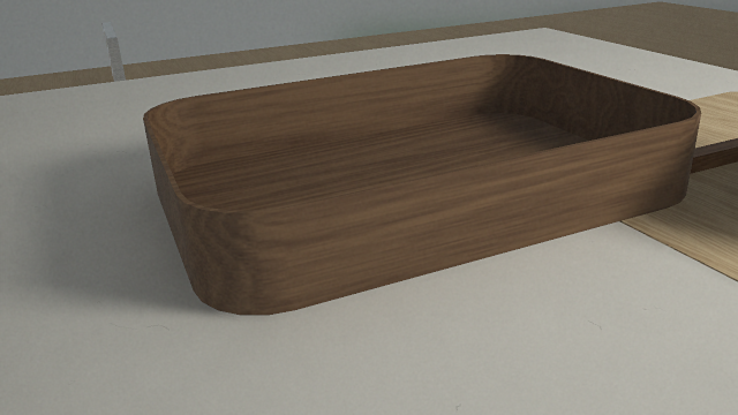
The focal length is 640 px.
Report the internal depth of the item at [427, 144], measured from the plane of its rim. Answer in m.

0.061

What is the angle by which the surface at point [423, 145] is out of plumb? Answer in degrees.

90

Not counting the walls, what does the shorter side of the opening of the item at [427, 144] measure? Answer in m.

0.253

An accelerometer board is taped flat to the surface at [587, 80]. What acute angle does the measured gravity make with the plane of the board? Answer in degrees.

1

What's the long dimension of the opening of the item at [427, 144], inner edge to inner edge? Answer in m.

0.372

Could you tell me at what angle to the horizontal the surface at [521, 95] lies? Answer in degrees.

90

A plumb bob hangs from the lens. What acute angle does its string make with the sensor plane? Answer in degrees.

25

